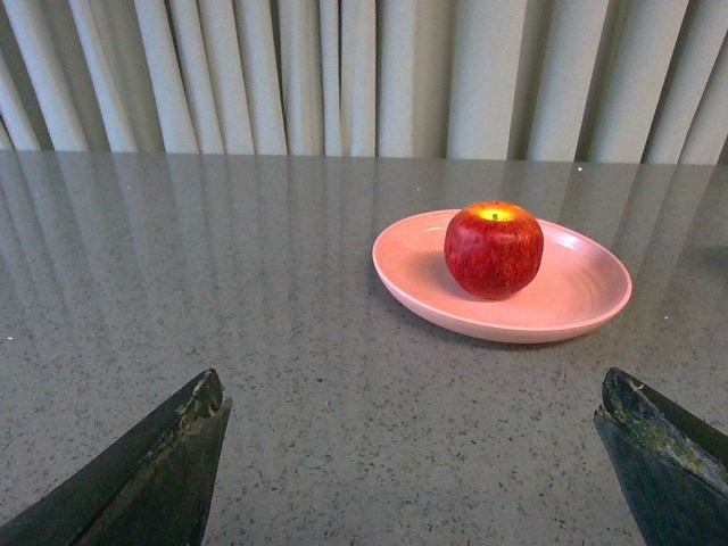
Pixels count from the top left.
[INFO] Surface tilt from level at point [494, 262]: 90°
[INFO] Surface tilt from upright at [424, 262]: 84°
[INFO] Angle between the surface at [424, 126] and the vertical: 0°
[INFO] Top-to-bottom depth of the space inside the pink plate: 25 mm
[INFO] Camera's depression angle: 28°
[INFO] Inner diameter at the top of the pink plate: 181 mm
